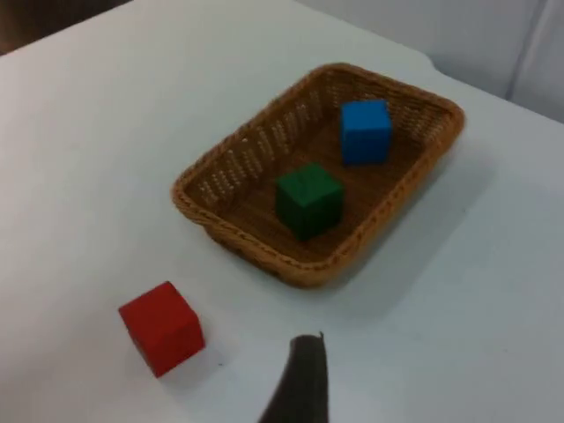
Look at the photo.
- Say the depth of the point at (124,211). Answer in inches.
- about 23.2 inches
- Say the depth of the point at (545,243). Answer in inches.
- about 21.2 inches
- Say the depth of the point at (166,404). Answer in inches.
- about 17.3 inches
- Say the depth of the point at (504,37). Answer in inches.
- about 27.1 inches
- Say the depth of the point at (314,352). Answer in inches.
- about 4.1 inches
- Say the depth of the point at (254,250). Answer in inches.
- about 18.2 inches
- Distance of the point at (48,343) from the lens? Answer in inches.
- about 19.0 inches
